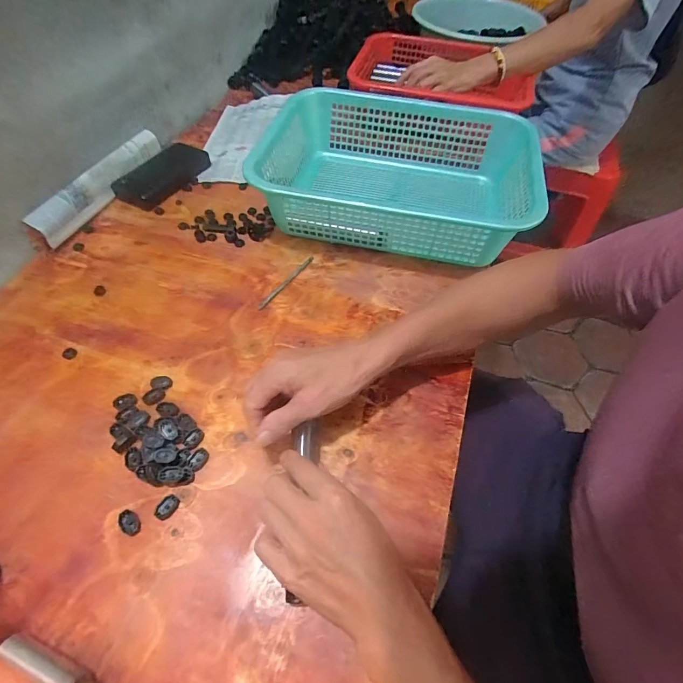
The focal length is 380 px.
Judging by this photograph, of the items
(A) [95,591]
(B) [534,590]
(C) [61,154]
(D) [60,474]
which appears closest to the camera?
(A) [95,591]

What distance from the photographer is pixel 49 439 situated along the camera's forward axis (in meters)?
0.379

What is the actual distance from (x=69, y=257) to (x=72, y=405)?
240mm

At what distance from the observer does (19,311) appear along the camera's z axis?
18.52 inches

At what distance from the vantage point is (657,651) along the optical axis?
265 millimetres

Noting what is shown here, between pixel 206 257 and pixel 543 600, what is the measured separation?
0.591 metres

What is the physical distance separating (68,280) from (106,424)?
0.235m

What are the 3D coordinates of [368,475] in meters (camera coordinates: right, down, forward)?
(0.027, 0.131, 0.368)

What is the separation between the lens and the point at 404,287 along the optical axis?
51.2 cm

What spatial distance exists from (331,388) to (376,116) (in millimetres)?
504

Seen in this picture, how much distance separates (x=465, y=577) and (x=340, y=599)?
0.844ft

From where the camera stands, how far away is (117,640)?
0.294 m

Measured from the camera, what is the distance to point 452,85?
0.658 metres

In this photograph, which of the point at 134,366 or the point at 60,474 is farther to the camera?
the point at 134,366

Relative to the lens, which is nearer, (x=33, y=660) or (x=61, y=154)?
(x=33, y=660)

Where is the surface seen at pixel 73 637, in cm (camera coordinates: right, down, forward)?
(-20.8, 23.0, 29.3)

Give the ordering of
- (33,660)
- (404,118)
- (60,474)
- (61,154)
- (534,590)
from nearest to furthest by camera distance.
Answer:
(33,660), (60,474), (534,590), (61,154), (404,118)

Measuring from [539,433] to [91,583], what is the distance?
1.684 feet

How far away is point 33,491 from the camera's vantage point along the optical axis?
35.2 cm

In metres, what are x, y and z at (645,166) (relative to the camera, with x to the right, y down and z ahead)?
(1.022, -0.589, 1.268)

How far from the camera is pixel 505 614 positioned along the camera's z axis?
0.426 metres

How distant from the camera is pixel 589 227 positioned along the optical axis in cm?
114.1
